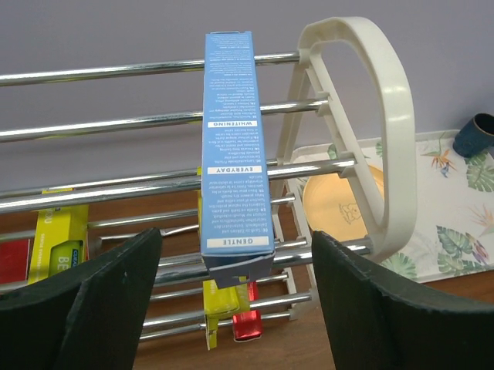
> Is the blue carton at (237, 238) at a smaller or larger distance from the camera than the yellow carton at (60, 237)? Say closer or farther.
closer
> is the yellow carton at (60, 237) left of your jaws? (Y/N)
Y
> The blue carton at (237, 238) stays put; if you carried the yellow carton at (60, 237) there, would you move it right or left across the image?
right
